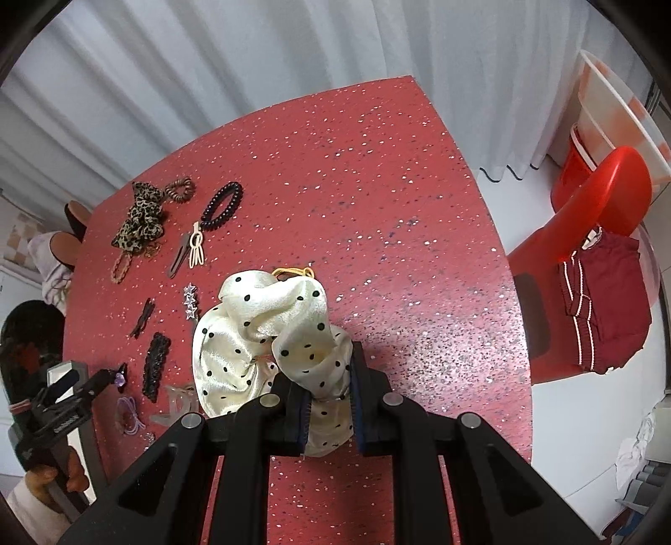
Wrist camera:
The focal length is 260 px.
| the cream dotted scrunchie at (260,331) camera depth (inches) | 3.6 |
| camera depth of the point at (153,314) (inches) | 10.2 |
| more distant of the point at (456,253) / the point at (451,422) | point at (456,253) |
